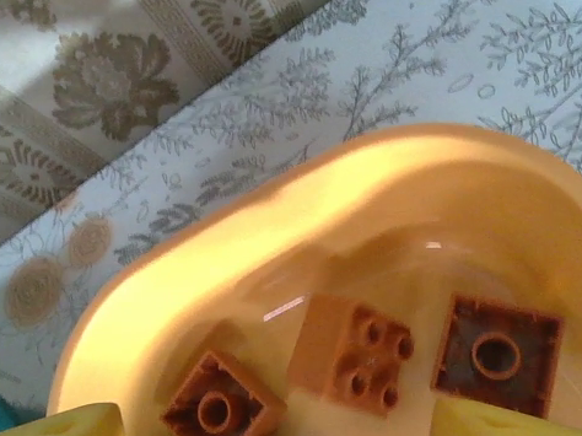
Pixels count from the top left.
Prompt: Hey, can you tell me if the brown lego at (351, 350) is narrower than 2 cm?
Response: No.

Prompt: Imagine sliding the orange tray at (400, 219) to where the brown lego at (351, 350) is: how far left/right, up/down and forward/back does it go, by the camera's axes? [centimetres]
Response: 1.7 cm left, 4.3 cm down and 0.6 cm back.

